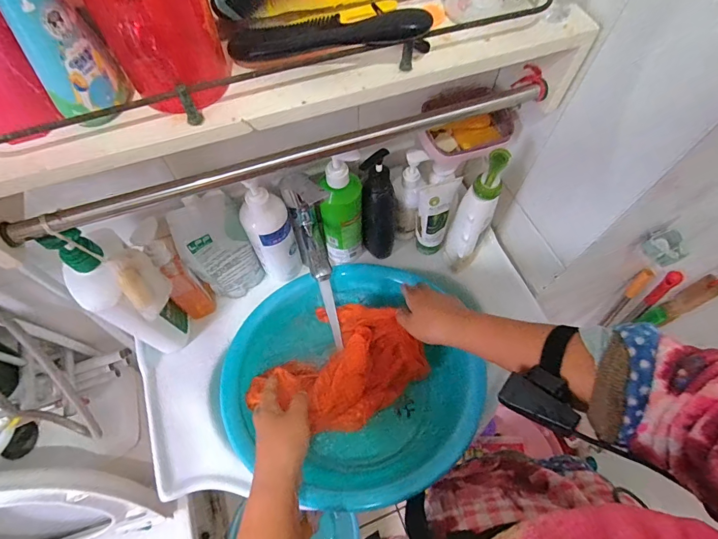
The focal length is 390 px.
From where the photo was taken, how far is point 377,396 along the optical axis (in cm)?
60.9

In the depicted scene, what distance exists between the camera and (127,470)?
0.855 meters

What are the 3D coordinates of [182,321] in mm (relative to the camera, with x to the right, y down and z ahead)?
(-275, 80, 610)

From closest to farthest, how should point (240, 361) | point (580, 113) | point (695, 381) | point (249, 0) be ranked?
point (695, 381) < point (249, 0) < point (580, 113) < point (240, 361)

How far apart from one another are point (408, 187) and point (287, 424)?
37.8 cm

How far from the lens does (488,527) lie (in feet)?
1.351

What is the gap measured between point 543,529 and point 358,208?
1.420 feet

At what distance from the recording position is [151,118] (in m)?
0.323

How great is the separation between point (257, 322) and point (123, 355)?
0.335 meters

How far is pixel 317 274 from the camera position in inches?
21.36

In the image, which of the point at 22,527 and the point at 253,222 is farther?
the point at 22,527

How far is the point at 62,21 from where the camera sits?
259 mm

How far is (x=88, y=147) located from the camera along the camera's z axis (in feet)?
1.011

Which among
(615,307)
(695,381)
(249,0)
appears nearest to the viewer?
(695,381)

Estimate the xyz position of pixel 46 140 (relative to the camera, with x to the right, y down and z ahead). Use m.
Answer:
(-0.248, -0.103, 0.311)

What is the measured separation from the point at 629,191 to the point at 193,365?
64.9 cm

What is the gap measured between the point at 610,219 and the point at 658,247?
142mm

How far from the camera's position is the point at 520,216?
2.051 feet

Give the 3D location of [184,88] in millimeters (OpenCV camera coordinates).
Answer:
(-131, -136, 295)

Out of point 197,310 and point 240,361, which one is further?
point 197,310

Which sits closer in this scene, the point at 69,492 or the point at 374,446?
the point at 374,446

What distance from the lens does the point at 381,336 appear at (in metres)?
0.622

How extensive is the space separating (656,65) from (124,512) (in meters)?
1.120
